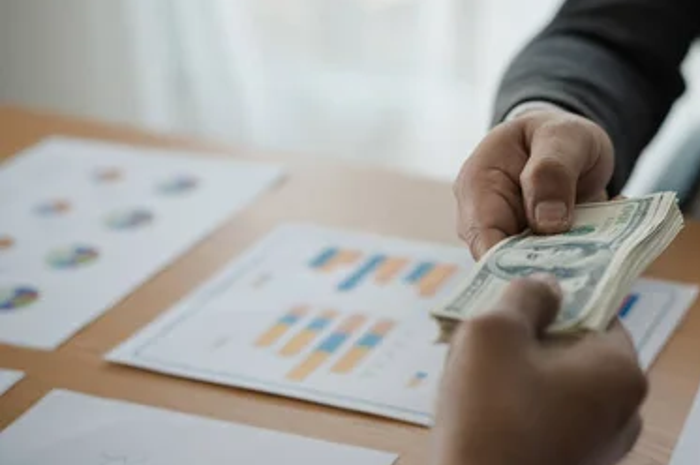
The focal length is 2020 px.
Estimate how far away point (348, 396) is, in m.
1.088
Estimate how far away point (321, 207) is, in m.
1.326
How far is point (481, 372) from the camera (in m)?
0.859
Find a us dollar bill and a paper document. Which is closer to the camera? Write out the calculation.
Us dollar bill: pixel (575, 261), depth ≈ 100.5 cm
Paper document: pixel (340, 321), depth ≈ 116.9 cm
Comparison: 100.5 < 116.9
Closer: us dollar bill
